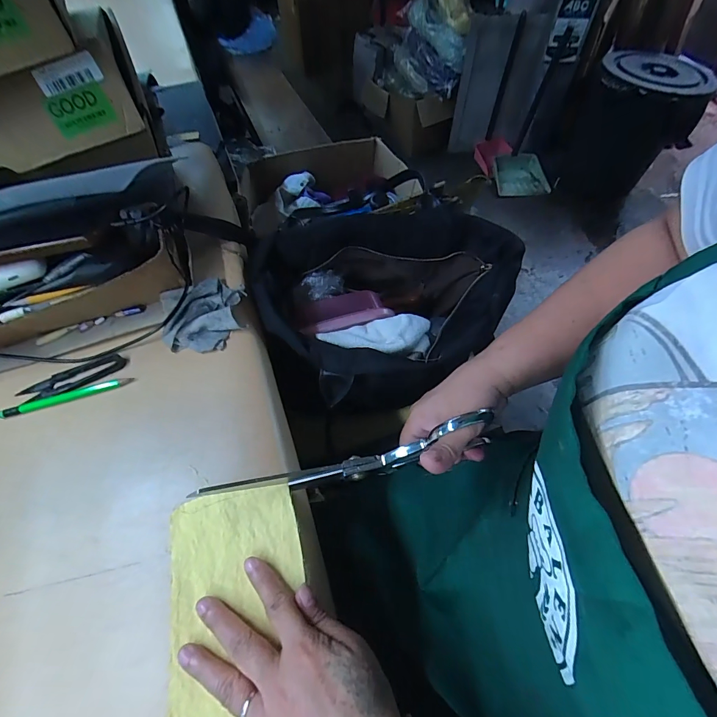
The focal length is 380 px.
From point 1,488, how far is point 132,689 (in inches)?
7.59

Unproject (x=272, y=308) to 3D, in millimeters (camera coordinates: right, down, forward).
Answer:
(-92, -53, 403)

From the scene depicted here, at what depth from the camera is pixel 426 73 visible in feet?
5.929

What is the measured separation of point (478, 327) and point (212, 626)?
0.380m

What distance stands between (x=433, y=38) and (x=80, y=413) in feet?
6.878

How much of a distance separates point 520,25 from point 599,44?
1.372ft

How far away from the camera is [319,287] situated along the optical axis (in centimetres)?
50.6

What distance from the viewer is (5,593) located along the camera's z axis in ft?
0.890

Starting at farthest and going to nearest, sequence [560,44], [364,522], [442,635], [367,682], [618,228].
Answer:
1. [618,228]
2. [560,44]
3. [364,522]
4. [442,635]
5. [367,682]

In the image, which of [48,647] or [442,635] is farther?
[442,635]

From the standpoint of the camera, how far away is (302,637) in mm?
233

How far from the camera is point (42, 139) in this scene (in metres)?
0.332

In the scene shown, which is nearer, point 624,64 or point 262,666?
point 262,666

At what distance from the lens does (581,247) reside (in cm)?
162.0

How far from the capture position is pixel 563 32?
153.9 cm

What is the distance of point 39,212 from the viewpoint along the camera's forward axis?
357 mm

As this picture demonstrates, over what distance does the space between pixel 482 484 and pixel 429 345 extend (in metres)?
0.196

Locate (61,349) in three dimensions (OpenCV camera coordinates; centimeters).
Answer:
(-29.9, -1.0, 38.0)

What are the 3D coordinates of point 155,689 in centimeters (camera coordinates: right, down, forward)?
(-13.3, 21.6, 24.6)

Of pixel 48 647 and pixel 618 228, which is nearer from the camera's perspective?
pixel 48 647

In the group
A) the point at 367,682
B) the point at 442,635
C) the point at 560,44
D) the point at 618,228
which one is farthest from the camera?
the point at 618,228

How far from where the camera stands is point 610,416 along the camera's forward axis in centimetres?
17.1

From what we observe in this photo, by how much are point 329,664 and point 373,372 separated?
255mm
